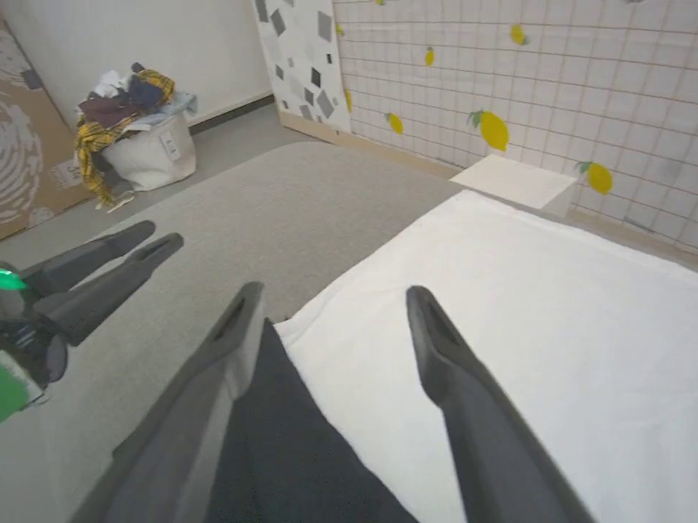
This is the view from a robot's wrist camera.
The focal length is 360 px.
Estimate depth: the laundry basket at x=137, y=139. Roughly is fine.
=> Approximately 1.25 m.
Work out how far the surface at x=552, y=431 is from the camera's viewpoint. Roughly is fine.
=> Approximately 0.22 m.
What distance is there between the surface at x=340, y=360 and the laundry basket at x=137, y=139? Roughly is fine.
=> Approximately 1.35 m.
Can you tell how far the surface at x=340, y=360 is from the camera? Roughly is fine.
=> Approximately 0.27 m.
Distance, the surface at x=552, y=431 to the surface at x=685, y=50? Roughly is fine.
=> Approximately 0.67 m.
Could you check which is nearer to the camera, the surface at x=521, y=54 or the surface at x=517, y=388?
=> The surface at x=517, y=388.
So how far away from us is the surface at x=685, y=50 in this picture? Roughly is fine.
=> Approximately 0.56 m.
